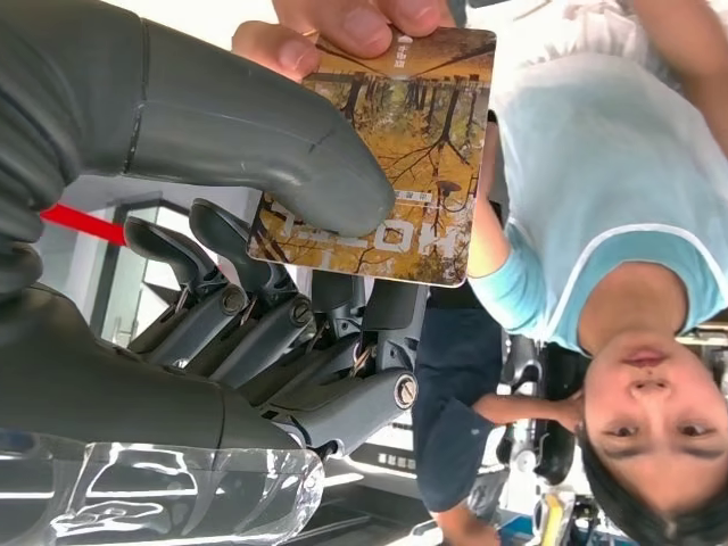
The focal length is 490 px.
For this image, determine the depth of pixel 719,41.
27.0 inches.
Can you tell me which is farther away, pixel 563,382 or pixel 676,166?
Pixel 563,382.
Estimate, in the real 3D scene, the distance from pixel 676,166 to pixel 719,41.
8.4 inches.
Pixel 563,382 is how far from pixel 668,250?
47.6 inches.
